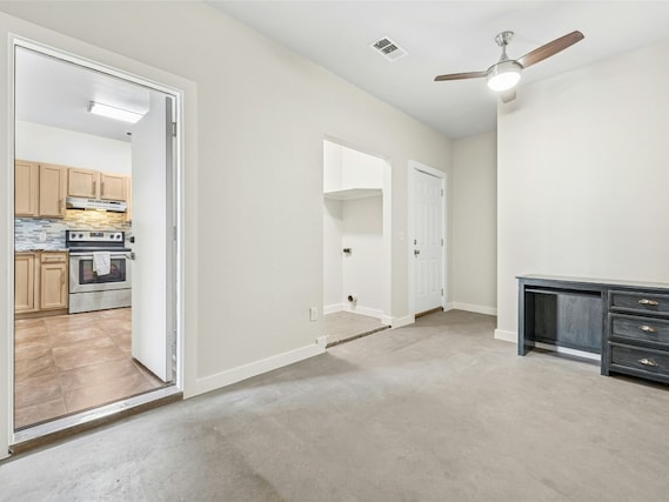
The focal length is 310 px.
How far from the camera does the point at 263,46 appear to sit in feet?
8.64

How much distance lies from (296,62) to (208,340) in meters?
2.58

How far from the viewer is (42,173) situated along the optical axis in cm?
461

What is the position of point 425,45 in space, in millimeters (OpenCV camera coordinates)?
(815, -1857, 2814)

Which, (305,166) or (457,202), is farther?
(457,202)

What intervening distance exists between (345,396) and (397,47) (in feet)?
9.86

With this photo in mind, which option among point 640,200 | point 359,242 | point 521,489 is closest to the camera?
point 521,489

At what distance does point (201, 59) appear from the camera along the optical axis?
2.27 metres

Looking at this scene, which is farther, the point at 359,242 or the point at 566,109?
the point at 359,242

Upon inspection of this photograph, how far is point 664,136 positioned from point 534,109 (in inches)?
44.3

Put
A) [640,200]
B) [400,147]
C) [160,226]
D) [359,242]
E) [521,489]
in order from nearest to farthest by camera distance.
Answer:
[521,489]
[160,226]
[640,200]
[400,147]
[359,242]

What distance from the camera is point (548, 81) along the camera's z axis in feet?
11.1

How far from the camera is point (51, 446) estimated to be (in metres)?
1.65

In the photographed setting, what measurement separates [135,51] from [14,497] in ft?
8.00

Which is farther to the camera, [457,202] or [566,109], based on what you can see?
[457,202]

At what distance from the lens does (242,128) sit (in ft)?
8.20

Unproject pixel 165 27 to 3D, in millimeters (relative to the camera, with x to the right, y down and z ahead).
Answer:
(-1151, -1516, 2077)

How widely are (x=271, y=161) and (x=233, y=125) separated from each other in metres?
0.42

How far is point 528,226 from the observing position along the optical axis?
11.7 ft

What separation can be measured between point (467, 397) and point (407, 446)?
782 mm

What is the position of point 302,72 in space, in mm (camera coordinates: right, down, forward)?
(-306, -1709, 2955)

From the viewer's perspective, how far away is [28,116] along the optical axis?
4.32m

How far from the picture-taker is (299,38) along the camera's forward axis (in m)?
2.68
